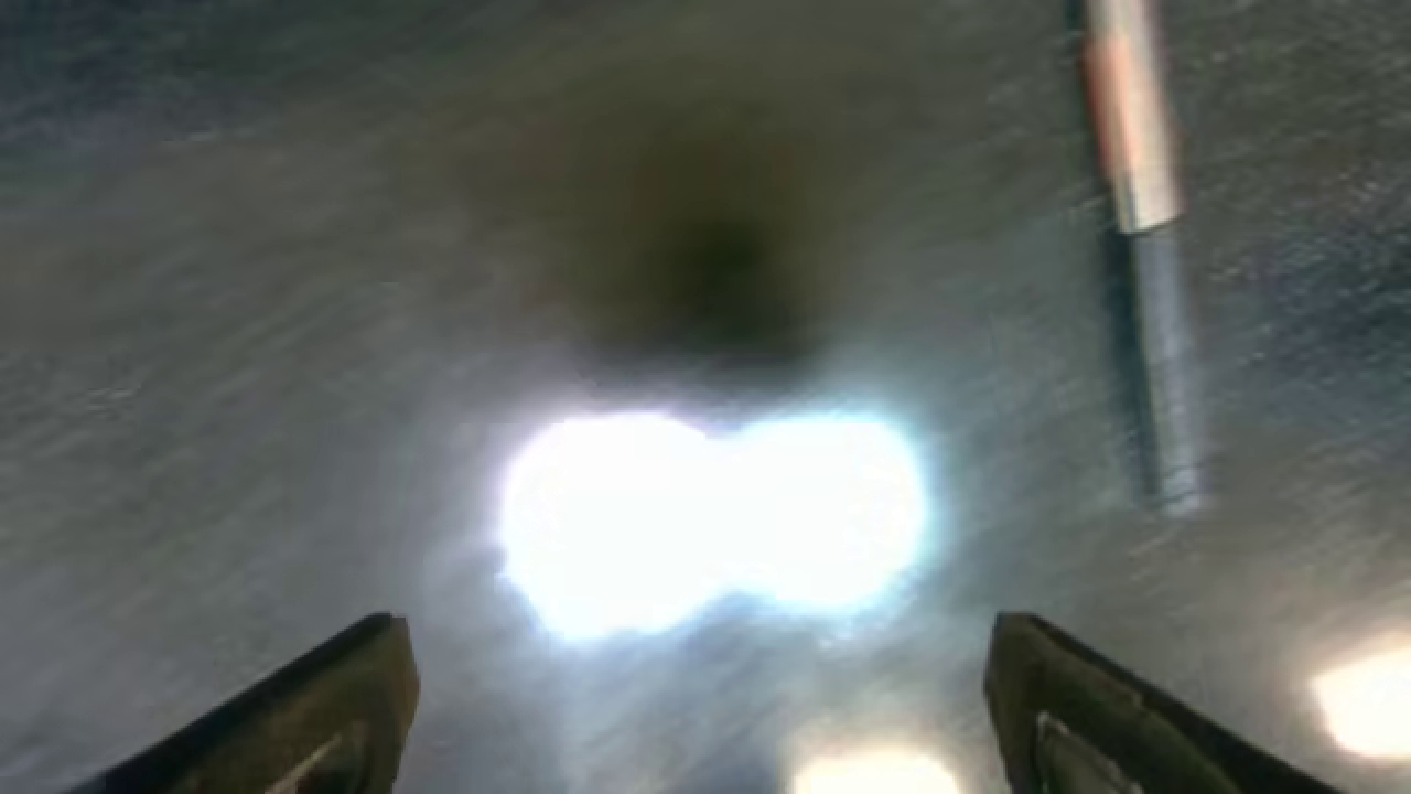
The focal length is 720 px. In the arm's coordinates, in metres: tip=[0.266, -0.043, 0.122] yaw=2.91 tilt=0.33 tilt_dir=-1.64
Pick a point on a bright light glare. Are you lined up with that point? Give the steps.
Bright light glare: at (1363, 691)
Where the gripper would land: (729, 440)
Gap right in the picture ≈ 0.194 m
Gap up in the picture ≈ -0.071 m
Picture right, in the arm's axes = (cos(yaw), sin(yaw)) = (cos(2.91), sin(2.91)) = (-0.973, 0.230)
Picture up, in the arm's axes = (-sin(yaw), cos(yaw)) = (-0.230, -0.973)
Move = gap right * picture right + gap up * picture up = 0.194 * (-0.973, 0.230) + (-0.071) * (-0.230, -0.973) = (-0.172, 0.114) m
Goal = tip + move = (0.266, -0.043) + (-0.172, 0.114) = (0.094, 0.071) m
Length of the move = sqrt((-0.172)^2 + 0.114^2) = 0.206 m
Lined up (within 0.02 m)? 0.206 >= 0.02, so no
